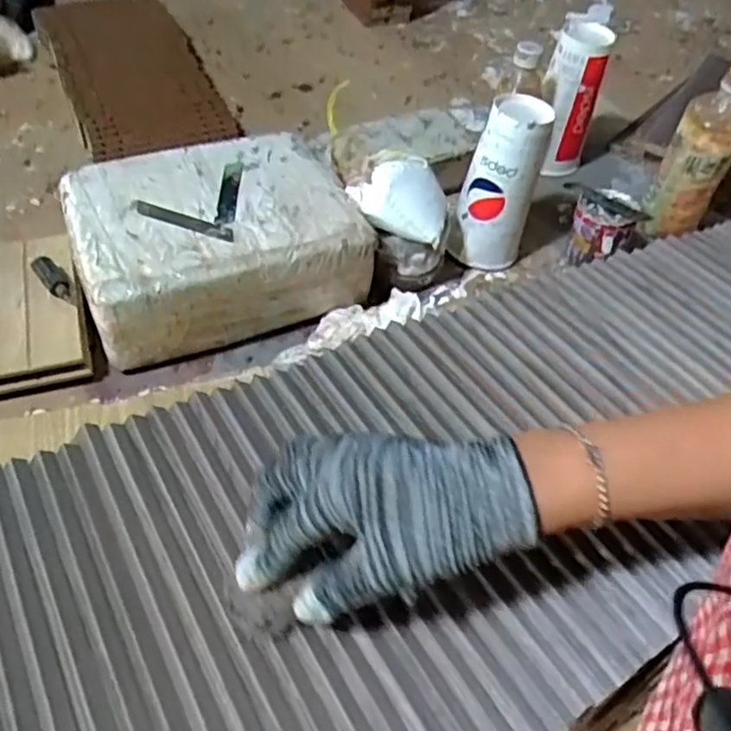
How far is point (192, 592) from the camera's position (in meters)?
0.385

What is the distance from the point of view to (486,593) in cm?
38.6

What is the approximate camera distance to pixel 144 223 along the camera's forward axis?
0.617 meters

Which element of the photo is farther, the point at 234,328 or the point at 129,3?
the point at 129,3

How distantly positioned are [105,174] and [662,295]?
1.739ft

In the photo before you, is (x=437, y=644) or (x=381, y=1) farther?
(x=381, y=1)

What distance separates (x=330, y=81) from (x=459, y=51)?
0.239m

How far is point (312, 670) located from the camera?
356mm

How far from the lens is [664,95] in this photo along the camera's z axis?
1066 mm

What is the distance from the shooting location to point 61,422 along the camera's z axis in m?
0.585

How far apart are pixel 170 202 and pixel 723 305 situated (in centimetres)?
51.0

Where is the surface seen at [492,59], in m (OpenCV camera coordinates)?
(0.208, -0.503, 1.106)

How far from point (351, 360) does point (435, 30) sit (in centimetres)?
87.6

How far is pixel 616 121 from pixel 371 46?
0.408m

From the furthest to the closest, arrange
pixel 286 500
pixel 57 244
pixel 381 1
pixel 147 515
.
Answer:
1. pixel 381 1
2. pixel 57 244
3. pixel 147 515
4. pixel 286 500

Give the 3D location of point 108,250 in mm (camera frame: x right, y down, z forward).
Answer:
(-224, -101, 586)

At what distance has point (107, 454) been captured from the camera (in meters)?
0.453

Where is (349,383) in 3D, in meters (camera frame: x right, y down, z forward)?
(-0.012, 0.013, 0.505)

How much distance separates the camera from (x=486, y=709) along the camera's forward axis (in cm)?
34.5

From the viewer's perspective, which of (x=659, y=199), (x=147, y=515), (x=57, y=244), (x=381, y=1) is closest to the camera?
(x=147, y=515)

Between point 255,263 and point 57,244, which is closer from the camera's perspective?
point 255,263

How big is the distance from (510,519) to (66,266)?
53.2cm

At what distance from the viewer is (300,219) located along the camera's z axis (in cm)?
64.6
